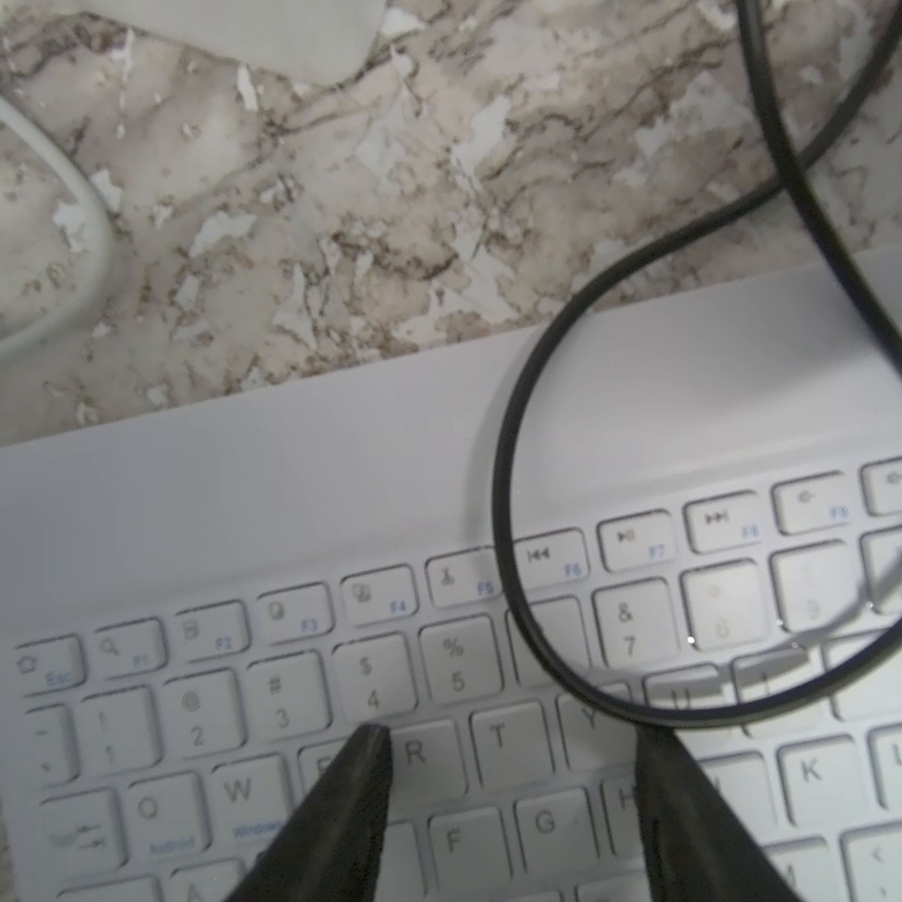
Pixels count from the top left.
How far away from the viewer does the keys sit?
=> Relative to the camera, the keys sit at a depth of 0.090 m.
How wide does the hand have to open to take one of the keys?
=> Edge to edge, the keys span 0.013 m.
